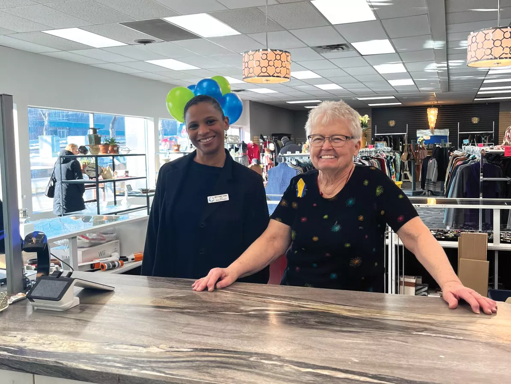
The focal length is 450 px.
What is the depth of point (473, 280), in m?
2.066
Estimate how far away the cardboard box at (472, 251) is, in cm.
222.1
